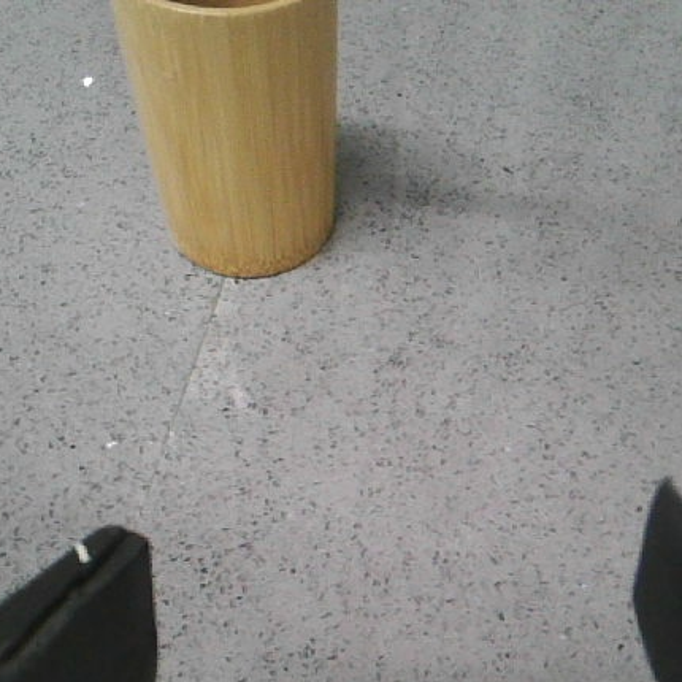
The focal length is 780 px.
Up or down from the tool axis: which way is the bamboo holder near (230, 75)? up
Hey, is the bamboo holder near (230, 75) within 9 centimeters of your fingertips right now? nope
